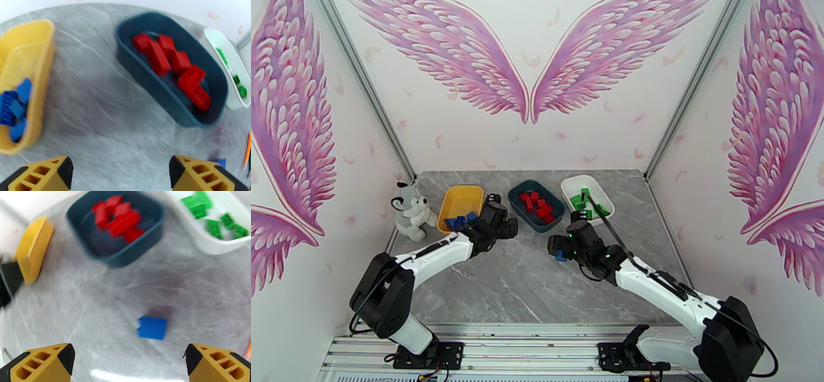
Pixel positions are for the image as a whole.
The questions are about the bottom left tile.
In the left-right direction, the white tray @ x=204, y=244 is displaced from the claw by 12.5 centimeters right.
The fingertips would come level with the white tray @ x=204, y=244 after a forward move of 14.3 centimeters.
